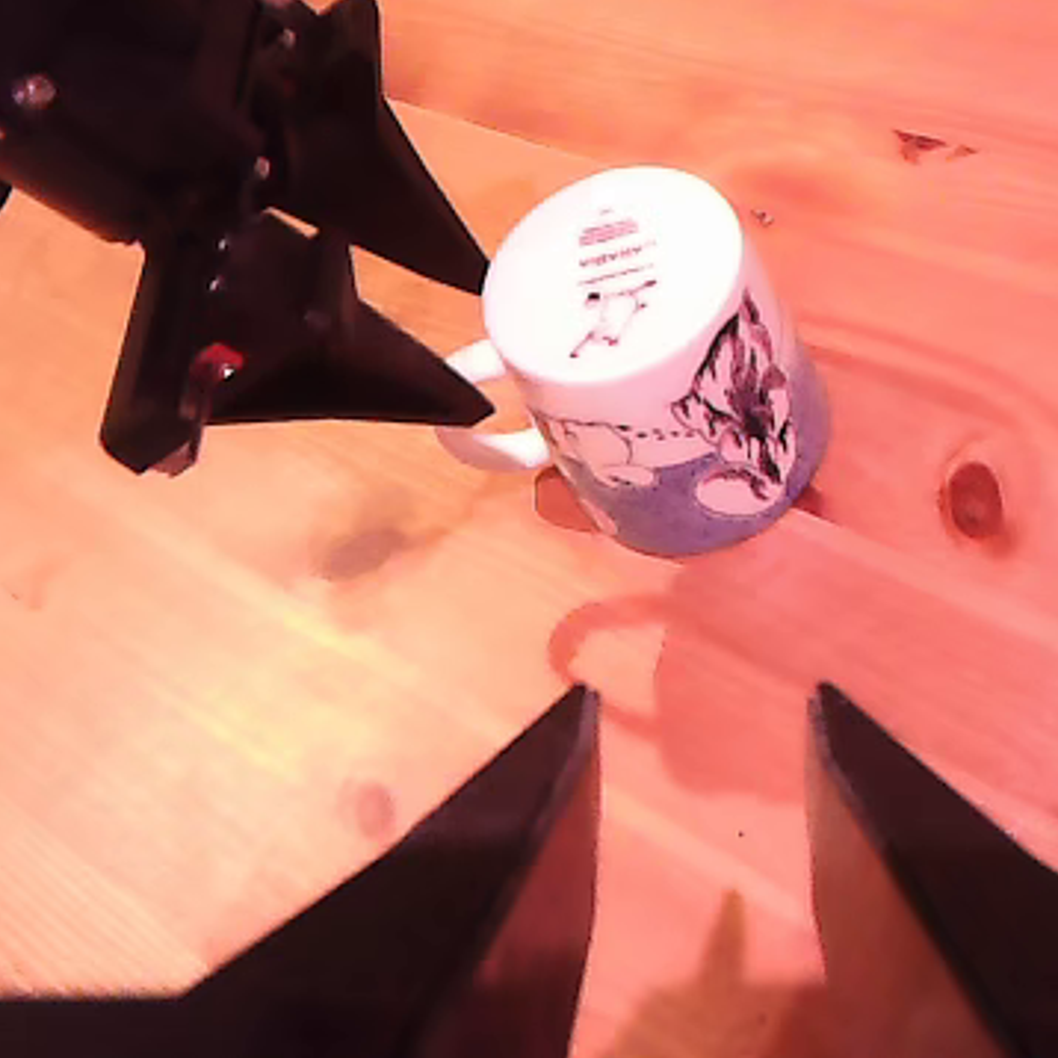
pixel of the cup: (663, 364)
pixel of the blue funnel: no blue funnel visible
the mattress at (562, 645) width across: not visible
